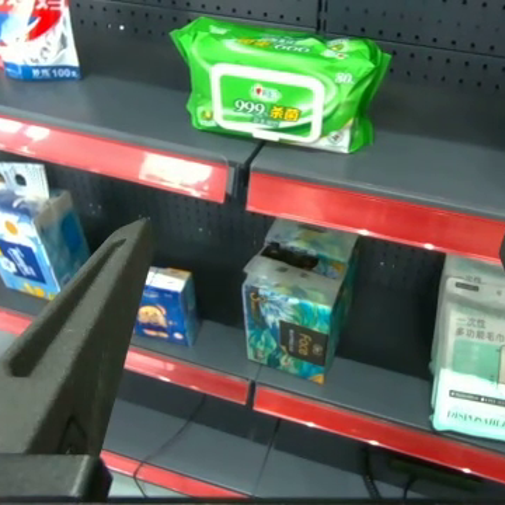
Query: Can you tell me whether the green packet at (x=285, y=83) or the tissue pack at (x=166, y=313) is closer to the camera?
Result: the green packet
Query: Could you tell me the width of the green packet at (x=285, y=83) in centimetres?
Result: 11.0 cm
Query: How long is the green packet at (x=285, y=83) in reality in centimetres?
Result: 17.9 cm
